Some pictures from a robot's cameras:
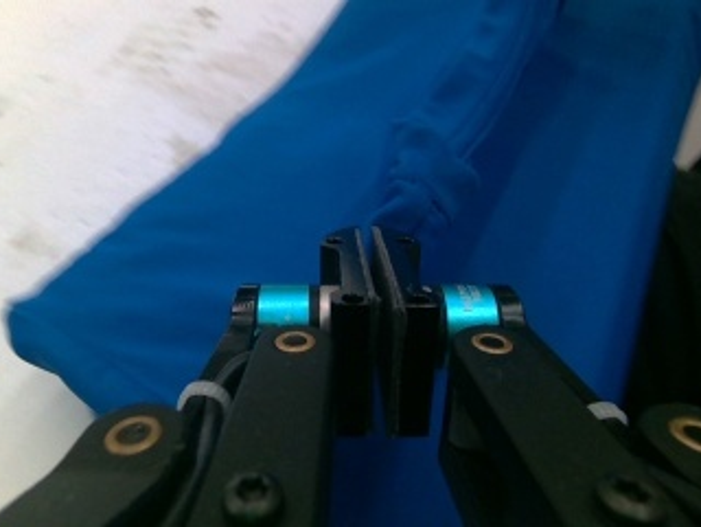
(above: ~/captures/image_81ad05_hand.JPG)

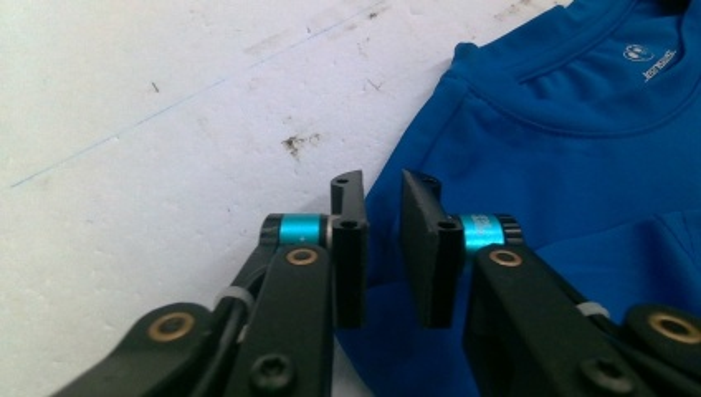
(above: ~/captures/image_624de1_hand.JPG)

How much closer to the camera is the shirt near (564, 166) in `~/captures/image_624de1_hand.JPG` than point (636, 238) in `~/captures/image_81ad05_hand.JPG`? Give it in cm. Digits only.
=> 3.4
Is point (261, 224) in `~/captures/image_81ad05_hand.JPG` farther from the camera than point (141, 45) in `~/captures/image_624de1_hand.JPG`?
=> Yes.
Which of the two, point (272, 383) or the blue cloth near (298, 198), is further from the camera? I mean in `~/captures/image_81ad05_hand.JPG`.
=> blue cloth near (298, 198)
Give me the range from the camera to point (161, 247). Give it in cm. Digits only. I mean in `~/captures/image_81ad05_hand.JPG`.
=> 17.4
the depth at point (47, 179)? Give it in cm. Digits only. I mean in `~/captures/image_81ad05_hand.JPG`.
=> 20.8
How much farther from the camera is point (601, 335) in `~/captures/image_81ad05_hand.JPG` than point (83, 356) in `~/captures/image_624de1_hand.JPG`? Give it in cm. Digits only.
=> 3.9
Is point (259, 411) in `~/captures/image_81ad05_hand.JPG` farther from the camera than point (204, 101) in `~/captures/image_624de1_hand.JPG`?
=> No.
